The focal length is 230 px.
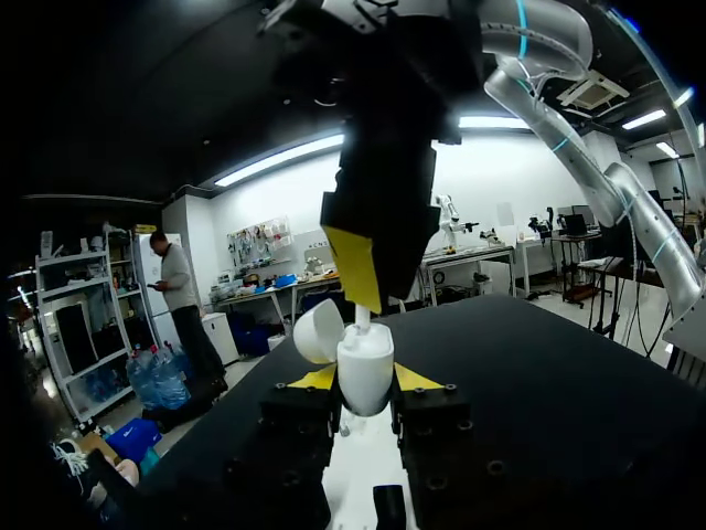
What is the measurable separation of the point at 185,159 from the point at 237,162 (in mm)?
1181

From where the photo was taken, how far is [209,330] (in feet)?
7.115

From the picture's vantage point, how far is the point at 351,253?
3.30 inches

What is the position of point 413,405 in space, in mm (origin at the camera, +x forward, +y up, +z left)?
(71, -44, -15)

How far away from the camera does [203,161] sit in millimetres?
2710

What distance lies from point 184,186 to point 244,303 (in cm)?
220.5

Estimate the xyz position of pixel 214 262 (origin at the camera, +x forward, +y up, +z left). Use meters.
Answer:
(3.249, 0.261, 2.563)

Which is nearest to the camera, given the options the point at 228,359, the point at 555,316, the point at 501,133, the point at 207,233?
the point at 555,316

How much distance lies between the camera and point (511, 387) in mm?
244

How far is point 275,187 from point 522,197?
12.357ft

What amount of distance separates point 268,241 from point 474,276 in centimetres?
296.3

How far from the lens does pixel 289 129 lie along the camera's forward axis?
2655 millimetres

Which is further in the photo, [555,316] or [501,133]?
[501,133]

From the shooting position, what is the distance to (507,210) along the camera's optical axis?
102.17 inches

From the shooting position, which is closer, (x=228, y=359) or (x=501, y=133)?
(x=228, y=359)

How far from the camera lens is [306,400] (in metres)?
0.076

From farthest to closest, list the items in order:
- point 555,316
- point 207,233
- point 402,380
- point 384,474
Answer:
point 207,233, point 555,316, point 384,474, point 402,380

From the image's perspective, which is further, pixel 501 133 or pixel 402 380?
pixel 501 133

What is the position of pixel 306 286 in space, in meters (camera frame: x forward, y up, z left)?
(2.707, -0.102, 0.749)

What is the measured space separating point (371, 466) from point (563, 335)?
0.384 metres

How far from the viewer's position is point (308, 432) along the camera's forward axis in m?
0.066

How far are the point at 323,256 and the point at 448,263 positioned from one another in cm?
174.3

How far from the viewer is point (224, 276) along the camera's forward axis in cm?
317.8
